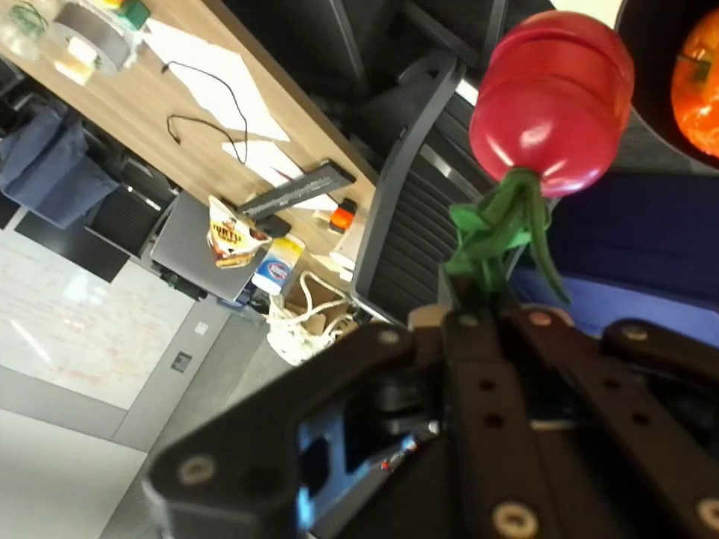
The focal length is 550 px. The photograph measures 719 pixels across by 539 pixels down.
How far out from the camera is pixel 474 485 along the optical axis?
0.07 metres

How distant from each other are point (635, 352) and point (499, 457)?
4.5cm

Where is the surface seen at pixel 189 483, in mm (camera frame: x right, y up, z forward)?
(-24, -30, 76)

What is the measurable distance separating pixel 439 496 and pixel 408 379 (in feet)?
0.12

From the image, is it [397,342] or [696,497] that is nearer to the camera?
[696,497]

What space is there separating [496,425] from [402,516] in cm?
2.0

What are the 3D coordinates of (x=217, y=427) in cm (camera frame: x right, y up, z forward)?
(-2.2, -2.5, 8.7)

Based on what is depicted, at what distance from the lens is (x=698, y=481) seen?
0.07 meters

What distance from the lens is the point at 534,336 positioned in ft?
0.36

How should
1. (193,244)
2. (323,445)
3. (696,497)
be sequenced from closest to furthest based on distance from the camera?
(696,497) → (323,445) → (193,244)

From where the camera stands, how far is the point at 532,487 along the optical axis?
0.07 m

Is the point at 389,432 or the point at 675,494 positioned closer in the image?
the point at 675,494

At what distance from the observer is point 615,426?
0.08 metres

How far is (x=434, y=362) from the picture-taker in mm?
113

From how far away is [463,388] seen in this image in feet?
0.30

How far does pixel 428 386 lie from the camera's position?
0.377 ft

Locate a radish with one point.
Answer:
[549,104]
